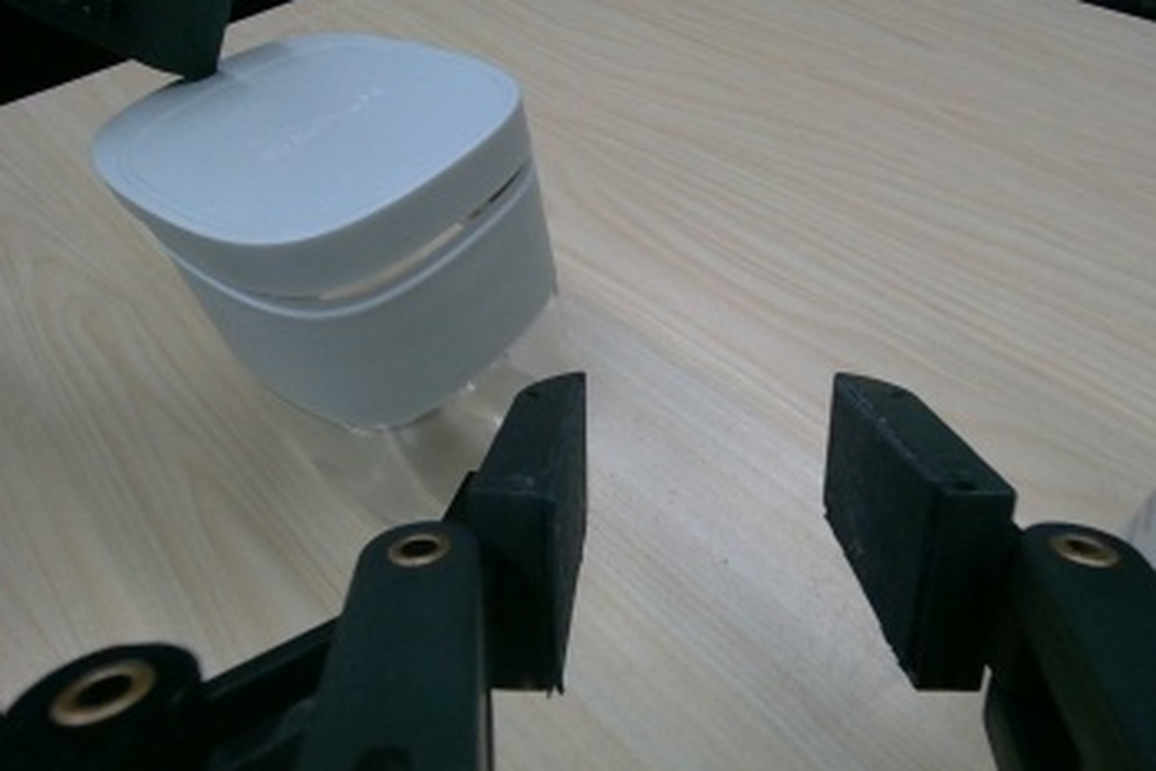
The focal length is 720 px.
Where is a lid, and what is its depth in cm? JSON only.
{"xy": [298, 163], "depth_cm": 14.3}
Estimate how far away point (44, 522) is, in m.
0.22
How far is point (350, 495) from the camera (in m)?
0.23
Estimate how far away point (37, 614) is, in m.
0.20
